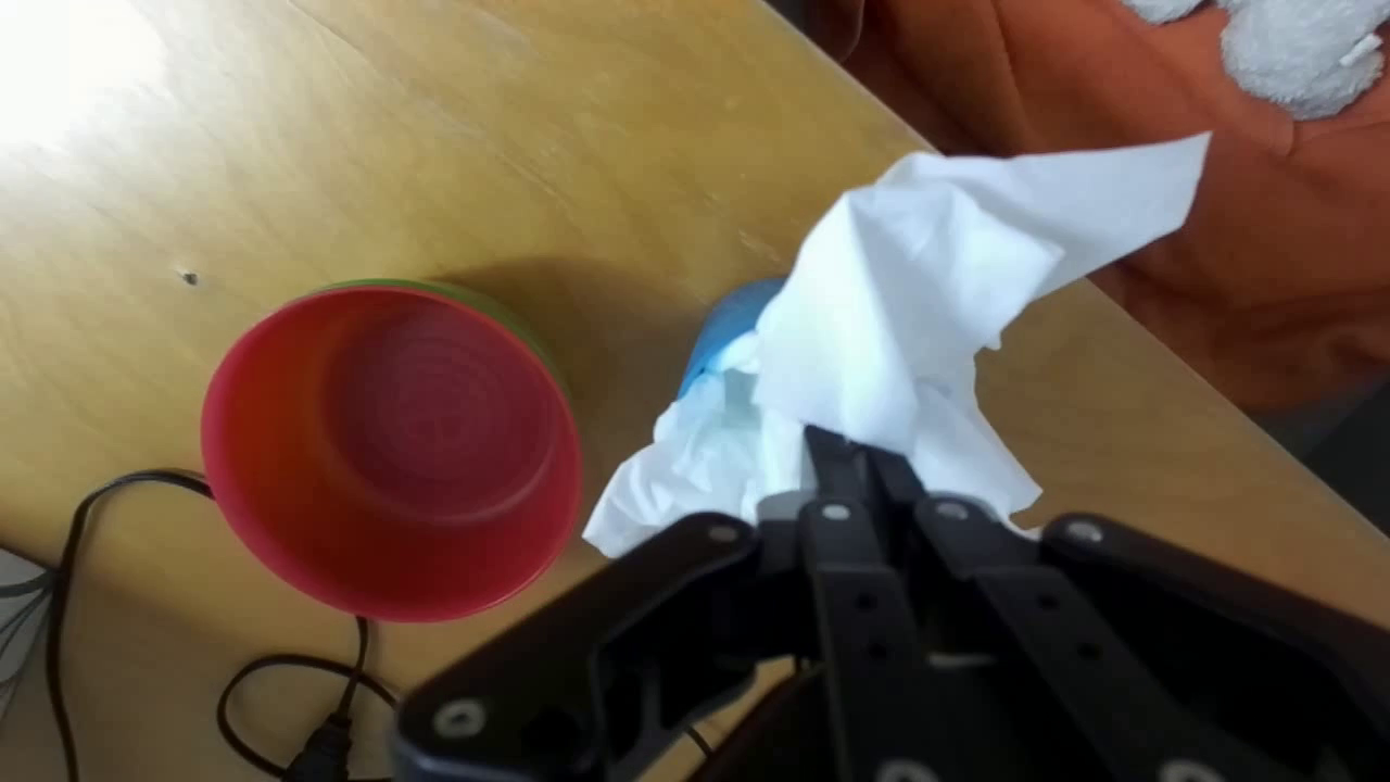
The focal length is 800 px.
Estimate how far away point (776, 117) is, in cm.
27.0
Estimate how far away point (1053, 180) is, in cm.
15.6
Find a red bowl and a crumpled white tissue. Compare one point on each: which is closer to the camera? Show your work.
Red bowl: at (434, 434), depth ≈ 29.8 cm
Crumpled white tissue: at (901, 293), depth ≈ 15.7 cm
Comparison: 15.7 < 29.8
Closer to the camera: crumpled white tissue
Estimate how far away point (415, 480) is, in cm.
30.4
